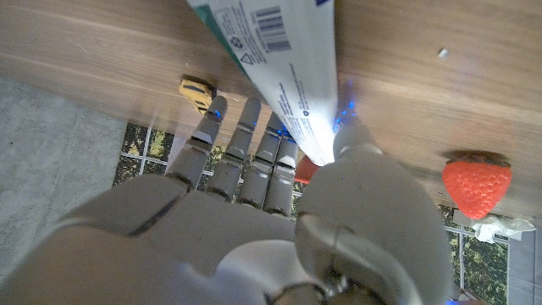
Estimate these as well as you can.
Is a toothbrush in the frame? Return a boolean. False
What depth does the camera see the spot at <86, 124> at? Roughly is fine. About 68 centimetres.
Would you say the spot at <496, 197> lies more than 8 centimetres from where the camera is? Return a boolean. True
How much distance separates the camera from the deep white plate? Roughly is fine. Not in this picture.
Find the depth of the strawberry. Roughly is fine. About 15 centimetres.
